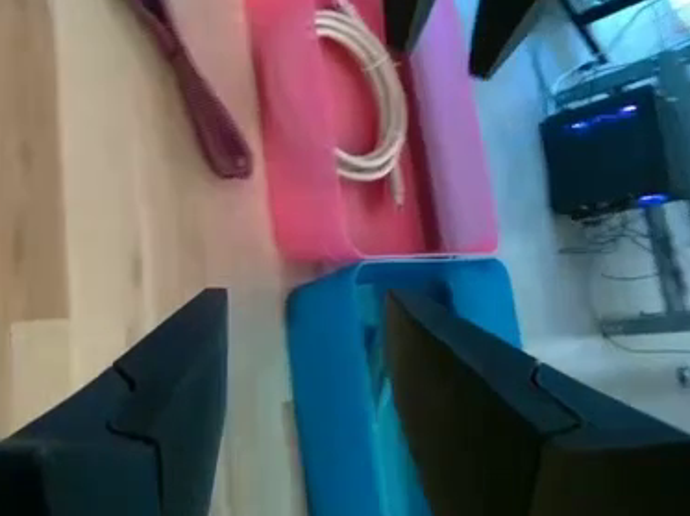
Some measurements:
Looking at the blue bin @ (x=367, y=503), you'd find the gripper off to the left in this shot.
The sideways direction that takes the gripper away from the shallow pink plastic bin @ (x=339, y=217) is left.
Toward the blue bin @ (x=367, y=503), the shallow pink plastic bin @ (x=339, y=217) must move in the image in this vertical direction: down.
